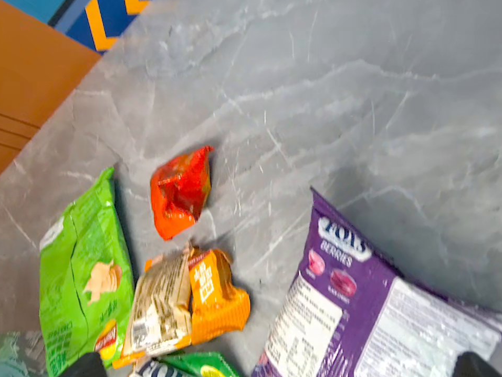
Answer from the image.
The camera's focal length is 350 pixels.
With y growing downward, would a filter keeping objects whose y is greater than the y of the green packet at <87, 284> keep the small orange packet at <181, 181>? no
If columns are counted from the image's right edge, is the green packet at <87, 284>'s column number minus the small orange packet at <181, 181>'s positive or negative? positive
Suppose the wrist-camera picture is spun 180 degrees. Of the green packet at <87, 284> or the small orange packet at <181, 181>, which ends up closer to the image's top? the green packet
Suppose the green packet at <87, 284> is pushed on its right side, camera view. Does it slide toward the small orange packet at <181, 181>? no
